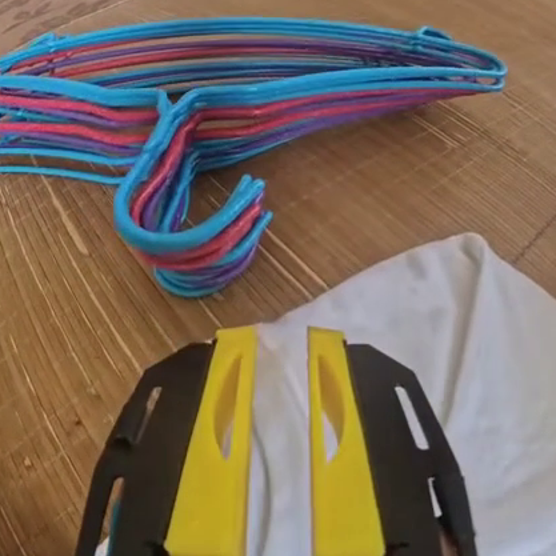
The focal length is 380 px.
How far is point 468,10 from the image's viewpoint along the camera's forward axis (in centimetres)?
55.1

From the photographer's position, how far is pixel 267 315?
236 millimetres

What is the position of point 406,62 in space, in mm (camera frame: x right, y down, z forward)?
(116, -204, 311)

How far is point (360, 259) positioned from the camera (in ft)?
0.846

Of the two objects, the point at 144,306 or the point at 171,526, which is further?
the point at 144,306

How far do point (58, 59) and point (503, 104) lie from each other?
496 millimetres

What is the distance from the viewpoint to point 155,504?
64 millimetres

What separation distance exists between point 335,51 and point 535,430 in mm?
348

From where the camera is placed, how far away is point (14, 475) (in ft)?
0.594

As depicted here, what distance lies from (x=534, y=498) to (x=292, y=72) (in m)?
0.405

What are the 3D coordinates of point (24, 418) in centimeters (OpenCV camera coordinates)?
(-16.7, 8.5, 20.1)

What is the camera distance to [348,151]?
1.050 ft

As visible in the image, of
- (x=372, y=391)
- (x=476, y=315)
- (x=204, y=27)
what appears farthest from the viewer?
(x=204, y=27)

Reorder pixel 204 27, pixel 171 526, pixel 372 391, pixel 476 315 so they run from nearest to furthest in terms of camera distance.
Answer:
pixel 171 526
pixel 372 391
pixel 476 315
pixel 204 27

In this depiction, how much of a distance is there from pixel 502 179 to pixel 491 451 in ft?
0.799

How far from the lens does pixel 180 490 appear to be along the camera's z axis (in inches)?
2.64

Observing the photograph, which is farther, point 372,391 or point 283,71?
point 283,71

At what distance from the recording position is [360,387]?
0.092 meters

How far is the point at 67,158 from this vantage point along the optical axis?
0.299 meters

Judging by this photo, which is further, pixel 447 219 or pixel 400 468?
pixel 447 219

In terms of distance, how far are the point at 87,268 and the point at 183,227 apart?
0.256ft

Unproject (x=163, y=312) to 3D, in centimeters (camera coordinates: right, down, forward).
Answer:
(-7.5, 2.1, 23.9)

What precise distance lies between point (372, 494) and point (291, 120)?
0.259 m
